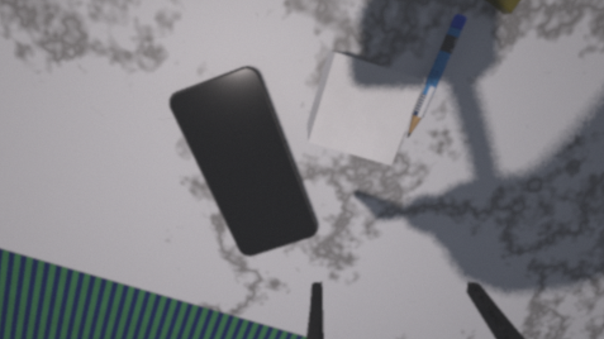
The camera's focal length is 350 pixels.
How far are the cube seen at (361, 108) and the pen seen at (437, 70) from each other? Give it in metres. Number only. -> 0.085
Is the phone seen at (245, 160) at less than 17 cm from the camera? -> no
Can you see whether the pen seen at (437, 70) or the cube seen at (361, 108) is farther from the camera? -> pen
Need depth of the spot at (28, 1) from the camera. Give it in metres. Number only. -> 0.261
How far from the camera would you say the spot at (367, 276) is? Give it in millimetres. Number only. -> 340
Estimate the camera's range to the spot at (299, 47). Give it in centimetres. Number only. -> 27.1
